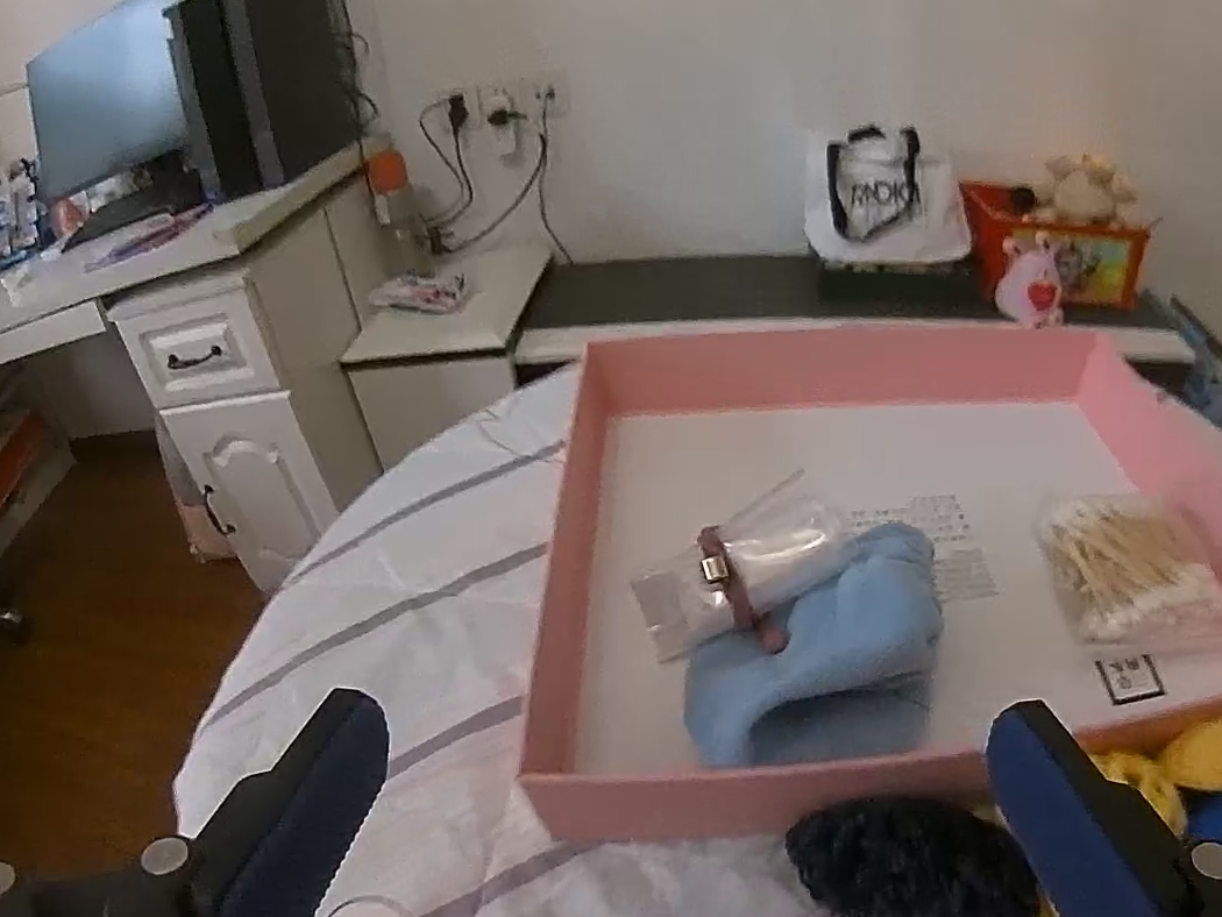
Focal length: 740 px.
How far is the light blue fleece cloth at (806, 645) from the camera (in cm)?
27.5
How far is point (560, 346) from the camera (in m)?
1.18
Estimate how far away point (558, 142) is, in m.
1.30
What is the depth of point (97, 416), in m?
1.78
